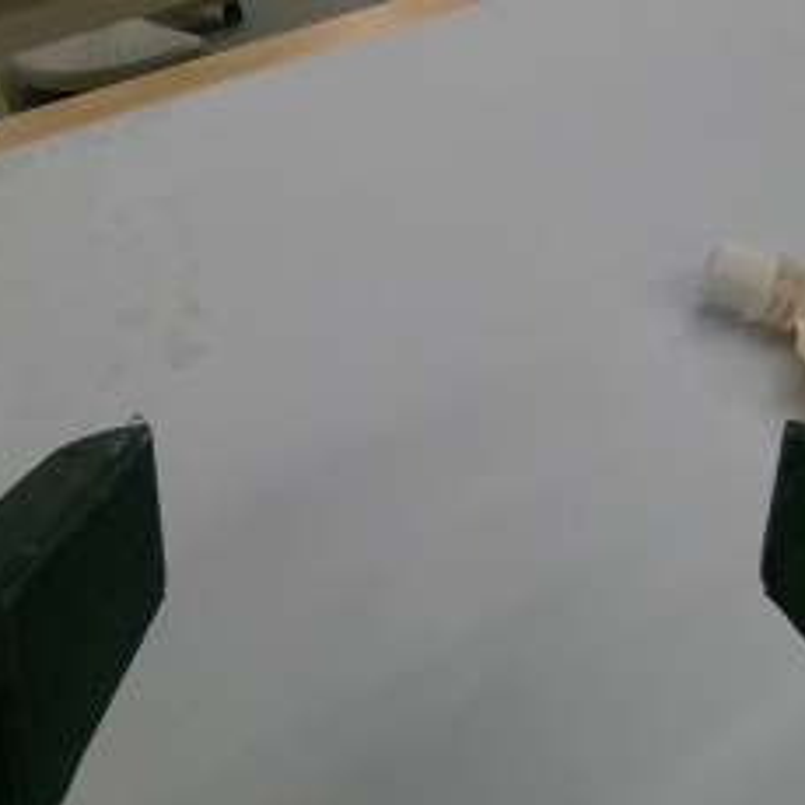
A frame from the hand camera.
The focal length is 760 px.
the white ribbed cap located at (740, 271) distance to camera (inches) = 8.2
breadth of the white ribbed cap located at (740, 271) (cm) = 1.8
